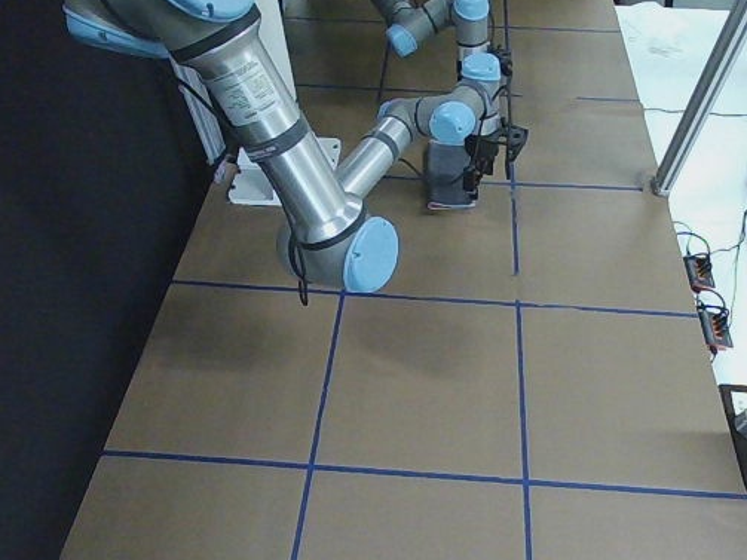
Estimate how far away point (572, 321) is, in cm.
121.4
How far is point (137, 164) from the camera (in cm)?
123.5
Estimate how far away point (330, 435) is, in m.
1.061
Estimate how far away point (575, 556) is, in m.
0.936
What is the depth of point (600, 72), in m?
1.779
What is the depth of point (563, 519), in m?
0.972
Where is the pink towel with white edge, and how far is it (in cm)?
(447, 164), 150.0 cm
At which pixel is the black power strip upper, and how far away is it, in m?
(698, 266), 1.378 m
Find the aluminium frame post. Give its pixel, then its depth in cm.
(704, 109), 121.4 cm
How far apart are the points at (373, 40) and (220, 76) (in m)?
1.404
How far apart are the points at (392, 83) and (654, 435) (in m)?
1.286
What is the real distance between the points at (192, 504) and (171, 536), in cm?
6.0
